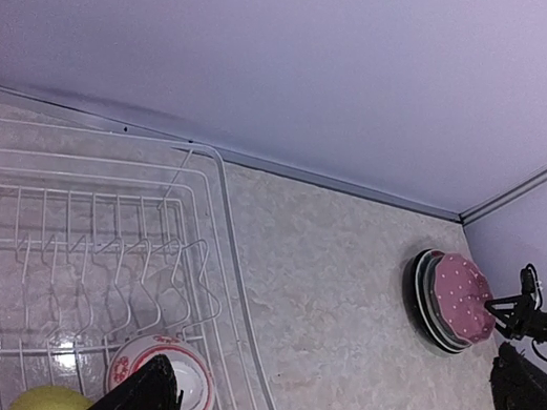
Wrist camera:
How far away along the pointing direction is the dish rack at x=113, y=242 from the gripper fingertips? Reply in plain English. Estimated 25.1 cm.
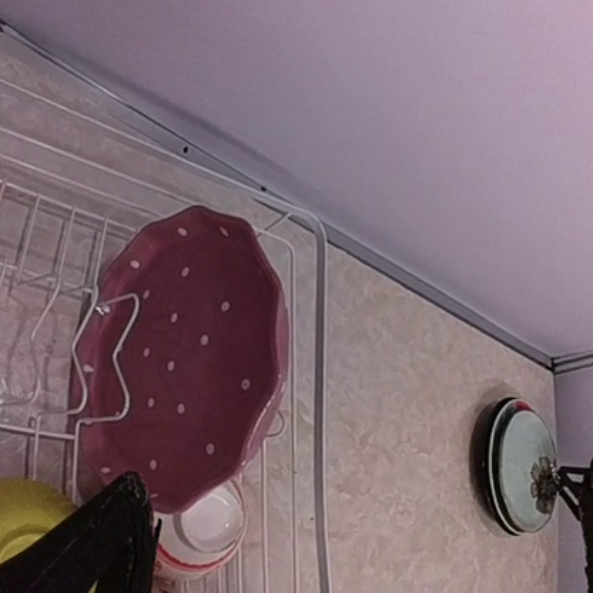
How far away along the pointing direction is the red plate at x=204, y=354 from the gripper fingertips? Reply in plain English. Estimated 16.9 cm.
